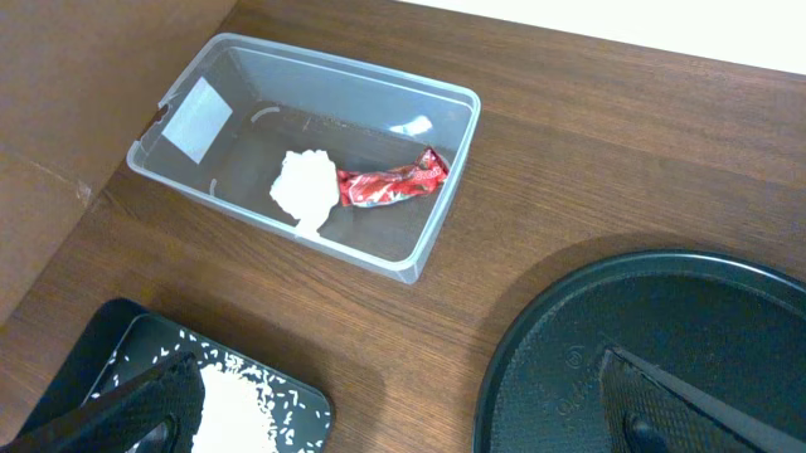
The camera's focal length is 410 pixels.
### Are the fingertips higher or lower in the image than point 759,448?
Higher

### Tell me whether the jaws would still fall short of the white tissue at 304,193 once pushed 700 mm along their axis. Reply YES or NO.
NO

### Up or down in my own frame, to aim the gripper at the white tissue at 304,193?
Down

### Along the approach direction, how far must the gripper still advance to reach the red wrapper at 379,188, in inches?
Approximately 13.2 in

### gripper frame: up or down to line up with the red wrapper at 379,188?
Down

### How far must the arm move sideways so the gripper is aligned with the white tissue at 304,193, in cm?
Left by 10.9 cm

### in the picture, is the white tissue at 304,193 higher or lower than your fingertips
Higher

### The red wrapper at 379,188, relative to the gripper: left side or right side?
Left

